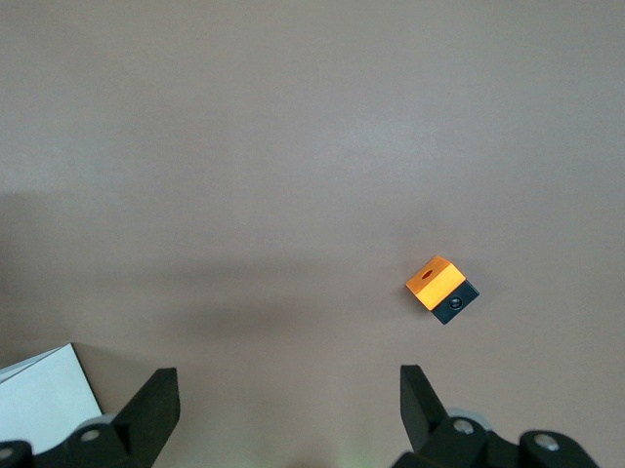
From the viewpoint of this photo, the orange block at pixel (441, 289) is 21.8 inches away.
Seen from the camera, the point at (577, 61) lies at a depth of 22.8 inches.
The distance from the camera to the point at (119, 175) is 24.3 inches.
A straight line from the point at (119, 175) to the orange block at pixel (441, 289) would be 21.3 inches long.
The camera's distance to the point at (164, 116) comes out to 23.8 inches.
